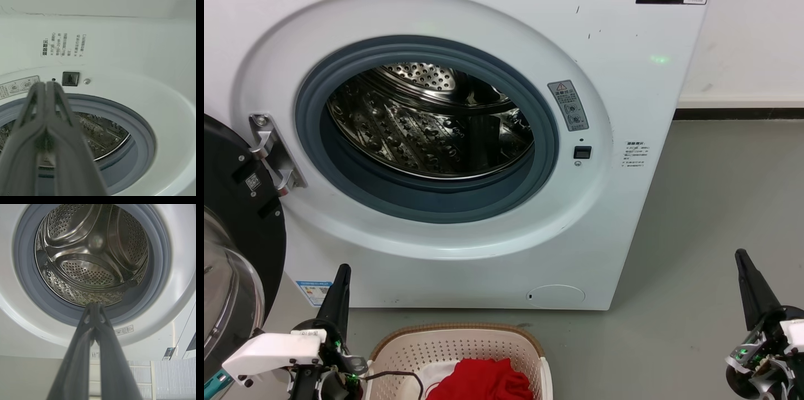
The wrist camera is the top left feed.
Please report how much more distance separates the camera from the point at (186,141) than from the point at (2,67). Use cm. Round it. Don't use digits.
nineteen centimetres
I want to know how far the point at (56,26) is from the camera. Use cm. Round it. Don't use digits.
twenty-six centimetres
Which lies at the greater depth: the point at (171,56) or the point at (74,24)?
the point at (171,56)
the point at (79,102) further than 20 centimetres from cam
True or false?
true
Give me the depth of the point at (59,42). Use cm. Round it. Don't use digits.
twenty-seven centimetres
